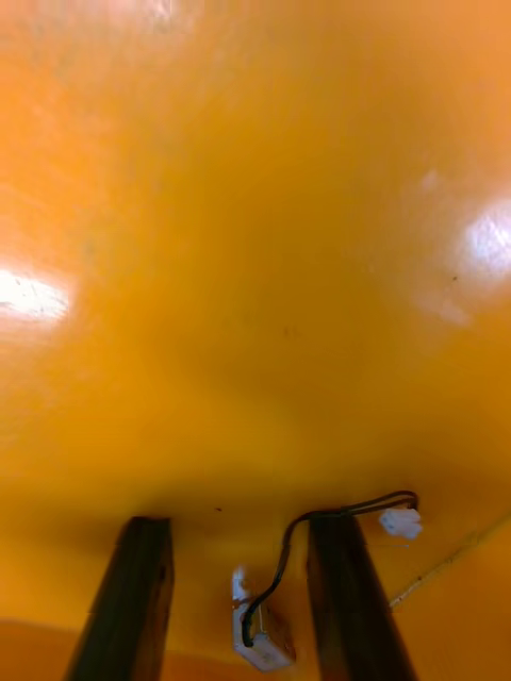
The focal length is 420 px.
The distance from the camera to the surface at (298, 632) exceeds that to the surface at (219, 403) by 1.9 inches.
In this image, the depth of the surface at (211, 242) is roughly 2.5 inches.
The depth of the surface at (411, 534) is 4.1 inches.
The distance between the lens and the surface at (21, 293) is 2.6 inches.
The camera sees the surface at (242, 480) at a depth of 3.6 inches.
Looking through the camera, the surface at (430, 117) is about 2.2 inches away.
